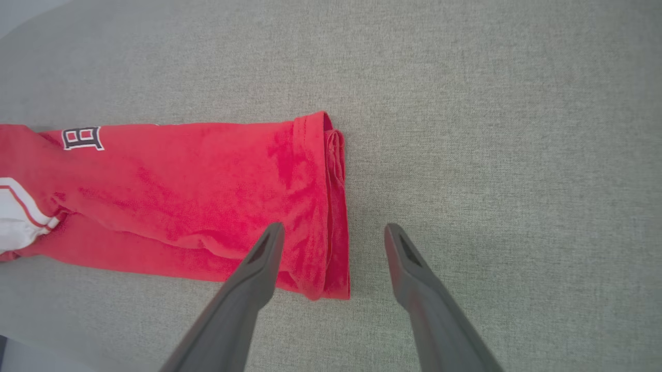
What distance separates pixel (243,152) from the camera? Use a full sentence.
The depth at pixel (243,152) is 7.0 in.
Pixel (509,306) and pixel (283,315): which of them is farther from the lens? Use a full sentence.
As for pixel (509,306) and pixel (283,315), the farther away is pixel (283,315).
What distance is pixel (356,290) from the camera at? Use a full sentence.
From the viewpoint of this photo, pixel (356,290) is 6.7 in away.
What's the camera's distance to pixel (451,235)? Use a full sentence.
Measured from the camera, pixel (451,235) is 6.3 in away.
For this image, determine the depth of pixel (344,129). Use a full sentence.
Pixel (344,129) sits 7.3 in from the camera.
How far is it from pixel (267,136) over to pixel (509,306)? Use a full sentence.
The 3D distance between pixel (267,136) and pixel (509,306) comes to 7.3 in.
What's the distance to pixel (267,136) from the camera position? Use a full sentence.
Measured from the camera, pixel (267,136) is 6.8 in away.
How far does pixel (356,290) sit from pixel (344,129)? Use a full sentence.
A straight line from pixel (344,129) to pixel (356,290) would be 4.5 in long.
